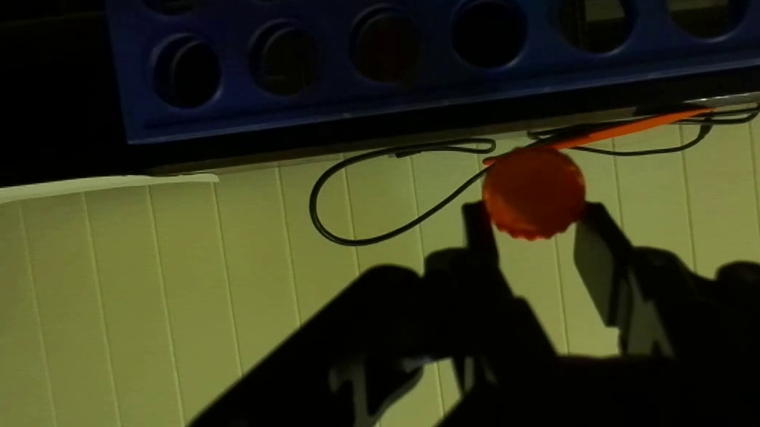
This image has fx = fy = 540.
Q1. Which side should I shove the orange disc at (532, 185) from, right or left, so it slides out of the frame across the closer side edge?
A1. left

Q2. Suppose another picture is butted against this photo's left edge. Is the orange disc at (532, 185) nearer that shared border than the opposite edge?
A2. no

